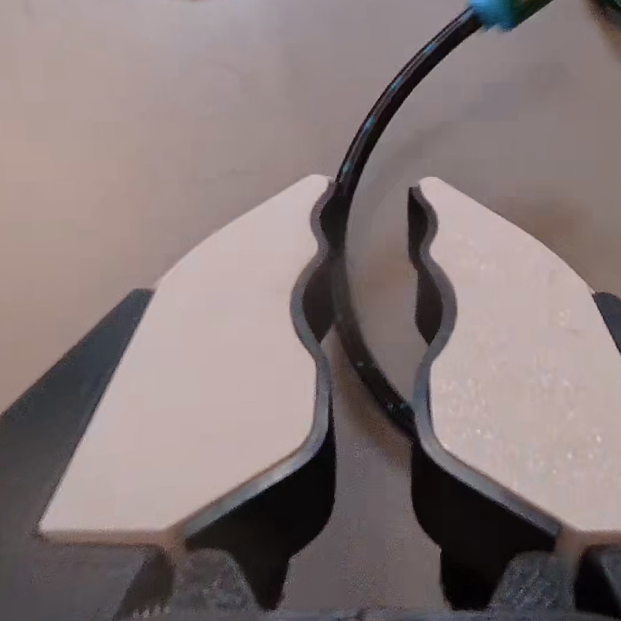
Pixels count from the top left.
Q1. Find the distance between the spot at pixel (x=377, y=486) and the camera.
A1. 18.6 cm from the camera.

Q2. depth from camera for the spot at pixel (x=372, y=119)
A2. 17.8 cm, roughly.

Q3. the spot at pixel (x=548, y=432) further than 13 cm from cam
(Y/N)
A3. N

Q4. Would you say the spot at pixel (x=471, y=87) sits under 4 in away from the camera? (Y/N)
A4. N

